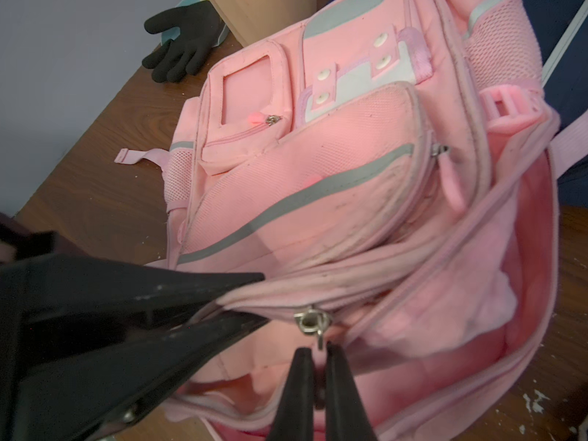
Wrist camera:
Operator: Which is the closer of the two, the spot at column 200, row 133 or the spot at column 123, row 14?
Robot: The spot at column 200, row 133
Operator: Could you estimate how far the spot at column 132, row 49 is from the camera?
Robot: 21.0 in
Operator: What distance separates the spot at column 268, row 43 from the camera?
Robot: 9.6 in
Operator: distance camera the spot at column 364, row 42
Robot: 7.3 in
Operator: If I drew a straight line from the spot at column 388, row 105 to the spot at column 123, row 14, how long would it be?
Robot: 24.7 in
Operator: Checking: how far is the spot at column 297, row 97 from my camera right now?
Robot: 8.4 in
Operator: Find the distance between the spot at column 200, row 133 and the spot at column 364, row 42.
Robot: 6.8 in
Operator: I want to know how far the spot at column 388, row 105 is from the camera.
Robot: 5.4 in
